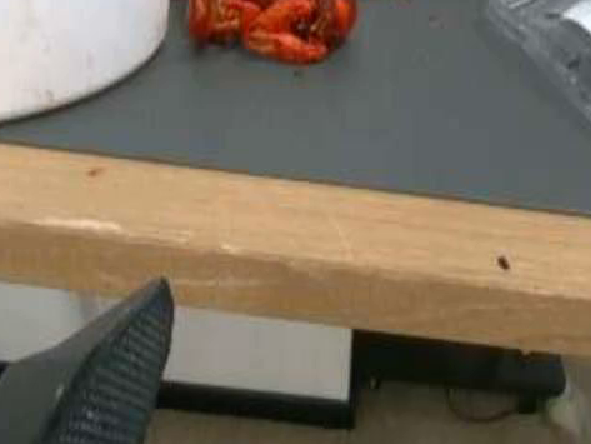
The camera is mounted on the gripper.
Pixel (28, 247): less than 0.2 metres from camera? no
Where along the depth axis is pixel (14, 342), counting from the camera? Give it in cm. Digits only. 122.8
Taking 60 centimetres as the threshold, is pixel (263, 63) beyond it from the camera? no
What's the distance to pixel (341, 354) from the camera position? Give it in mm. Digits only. 1125
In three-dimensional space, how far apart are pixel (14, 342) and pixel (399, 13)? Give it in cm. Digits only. 105.0
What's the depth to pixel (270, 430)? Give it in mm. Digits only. 1180
